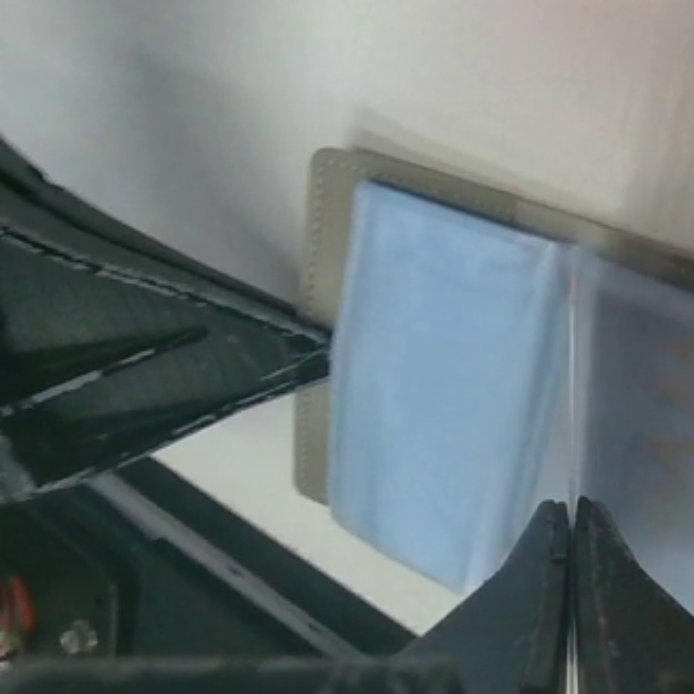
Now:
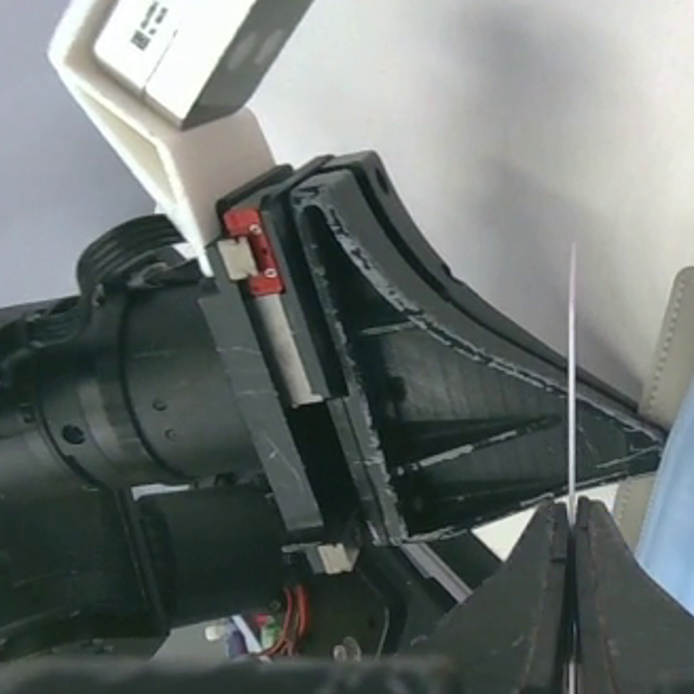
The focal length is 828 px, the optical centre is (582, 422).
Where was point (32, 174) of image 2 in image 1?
out of view
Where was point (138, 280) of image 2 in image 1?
moved
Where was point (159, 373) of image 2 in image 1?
moved
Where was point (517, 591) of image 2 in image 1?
on the gripper
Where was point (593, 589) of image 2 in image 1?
on the gripper
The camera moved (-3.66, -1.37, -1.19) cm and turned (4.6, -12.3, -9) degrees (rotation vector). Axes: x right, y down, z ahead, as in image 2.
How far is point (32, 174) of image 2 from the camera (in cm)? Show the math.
In image 1: out of view, so can't triangulate
Depth ≈ 53.7 cm
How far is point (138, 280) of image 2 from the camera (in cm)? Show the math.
In image 1: it moved, so can't triangulate
Depth ≈ 21.5 cm
